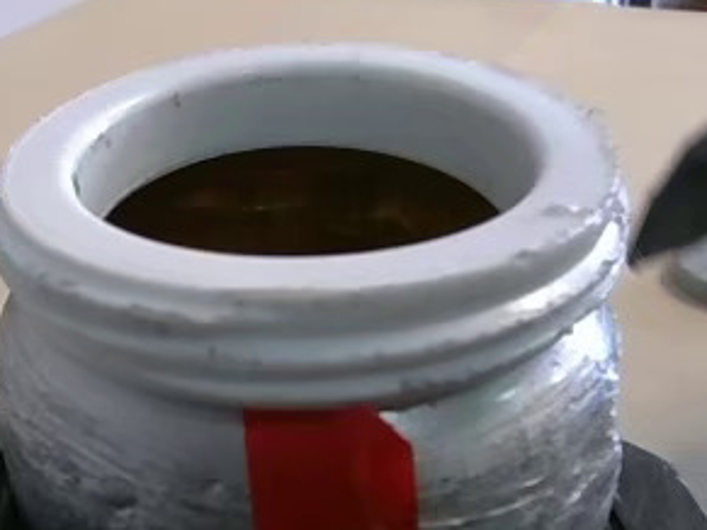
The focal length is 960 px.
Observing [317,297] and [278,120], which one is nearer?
[317,297]

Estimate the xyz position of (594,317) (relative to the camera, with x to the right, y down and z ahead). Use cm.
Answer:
(1.6, 0.4, 6.6)

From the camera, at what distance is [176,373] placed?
0.055m

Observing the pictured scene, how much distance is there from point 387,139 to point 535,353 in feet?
0.079

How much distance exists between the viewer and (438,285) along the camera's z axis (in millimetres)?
55

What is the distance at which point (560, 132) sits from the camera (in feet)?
0.231

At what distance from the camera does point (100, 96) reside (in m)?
0.075

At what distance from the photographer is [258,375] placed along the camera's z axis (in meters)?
0.055

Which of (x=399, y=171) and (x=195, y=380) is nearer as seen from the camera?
(x=195, y=380)

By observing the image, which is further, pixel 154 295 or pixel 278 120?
pixel 278 120

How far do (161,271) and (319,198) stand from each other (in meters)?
0.028

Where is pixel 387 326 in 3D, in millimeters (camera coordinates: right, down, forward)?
(2, 4, 55)

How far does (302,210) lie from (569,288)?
0.028m

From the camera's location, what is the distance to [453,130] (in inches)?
2.96

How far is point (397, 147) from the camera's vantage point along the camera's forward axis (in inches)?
3.05

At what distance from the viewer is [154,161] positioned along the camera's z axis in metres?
0.076

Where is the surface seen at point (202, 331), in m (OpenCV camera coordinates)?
(-0.009, 0.004, 0.054)

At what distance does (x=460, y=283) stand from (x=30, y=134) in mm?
35

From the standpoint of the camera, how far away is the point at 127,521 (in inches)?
2.31

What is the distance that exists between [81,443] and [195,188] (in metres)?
0.027
